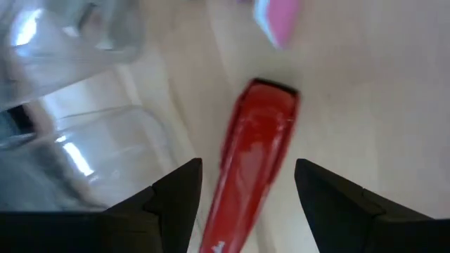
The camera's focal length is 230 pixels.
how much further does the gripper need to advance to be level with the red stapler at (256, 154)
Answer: 29 mm
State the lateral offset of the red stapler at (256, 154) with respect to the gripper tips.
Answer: 8 mm to the right
